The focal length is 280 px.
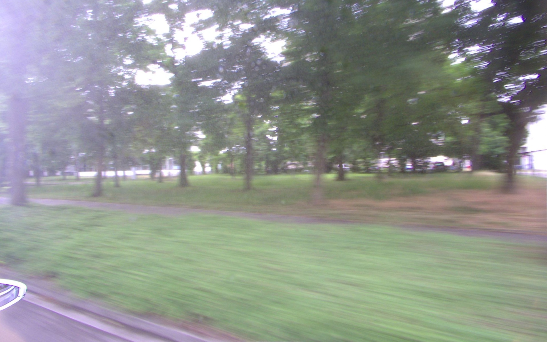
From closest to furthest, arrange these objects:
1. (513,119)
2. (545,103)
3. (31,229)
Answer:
(31,229)
(545,103)
(513,119)

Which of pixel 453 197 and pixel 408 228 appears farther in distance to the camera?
pixel 453 197

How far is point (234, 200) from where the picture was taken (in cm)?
1117

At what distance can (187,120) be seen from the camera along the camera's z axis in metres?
7.48

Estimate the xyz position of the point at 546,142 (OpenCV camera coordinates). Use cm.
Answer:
(5443, -653, 5593)

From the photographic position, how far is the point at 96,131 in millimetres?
14789

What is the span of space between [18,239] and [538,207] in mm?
11438

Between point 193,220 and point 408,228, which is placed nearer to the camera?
point 193,220

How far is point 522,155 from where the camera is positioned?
905 centimetres

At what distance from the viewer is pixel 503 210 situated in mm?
7231

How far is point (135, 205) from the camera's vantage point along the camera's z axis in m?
10.7

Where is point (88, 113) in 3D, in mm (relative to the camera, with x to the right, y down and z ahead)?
(-9734, -3175, 14718)

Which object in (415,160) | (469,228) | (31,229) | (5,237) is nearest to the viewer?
(5,237)

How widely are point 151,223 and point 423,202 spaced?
7.74 meters

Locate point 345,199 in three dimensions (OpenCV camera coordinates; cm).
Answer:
(241, 76, 942)

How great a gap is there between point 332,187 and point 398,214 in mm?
7317

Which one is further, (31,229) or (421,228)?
(421,228)

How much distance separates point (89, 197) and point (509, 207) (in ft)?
55.2

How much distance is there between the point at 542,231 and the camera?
18.5ft

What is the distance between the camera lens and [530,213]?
6.86m

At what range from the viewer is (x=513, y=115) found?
8.86 m

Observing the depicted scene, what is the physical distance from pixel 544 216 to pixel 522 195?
2.56 meters

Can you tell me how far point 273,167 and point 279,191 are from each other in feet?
98.7
